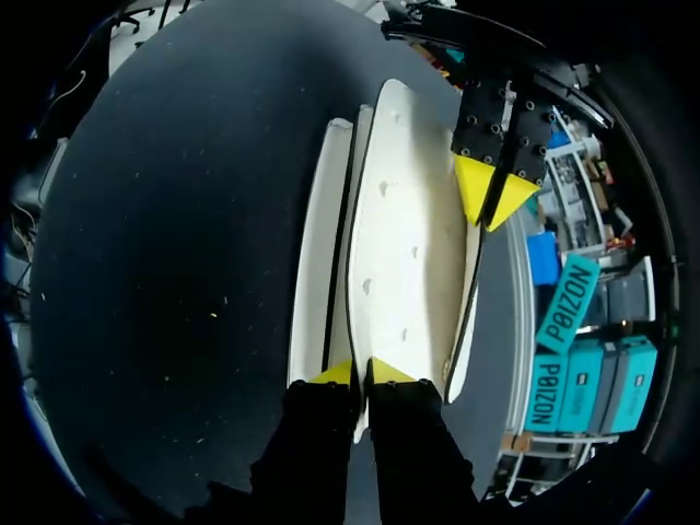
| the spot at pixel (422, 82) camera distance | 331 millimeters |
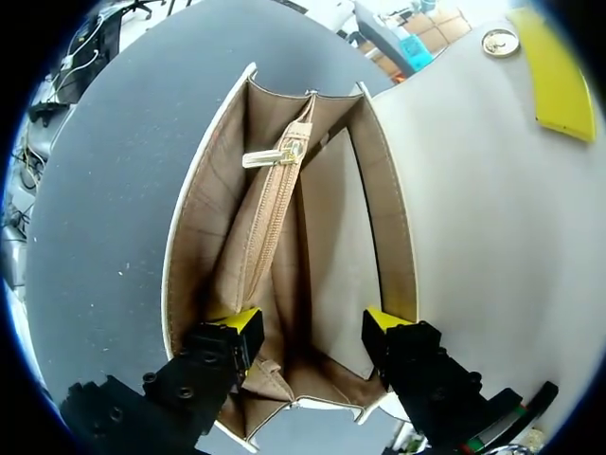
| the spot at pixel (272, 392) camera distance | 73 millimeters |
